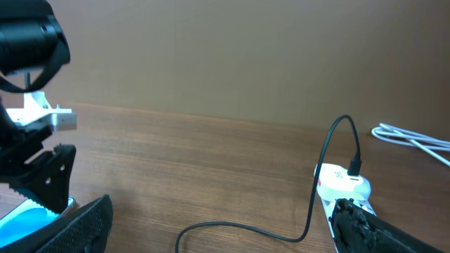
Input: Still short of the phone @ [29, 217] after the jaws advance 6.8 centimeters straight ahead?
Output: yes
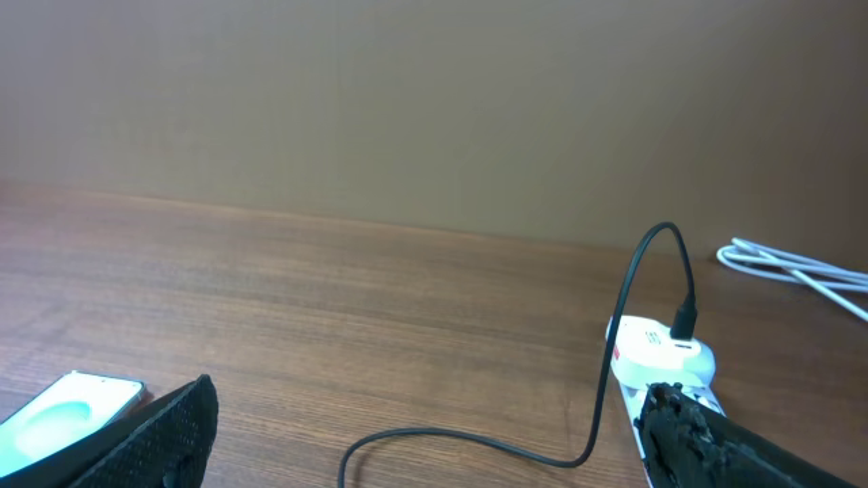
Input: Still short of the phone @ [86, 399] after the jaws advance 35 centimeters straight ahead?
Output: no
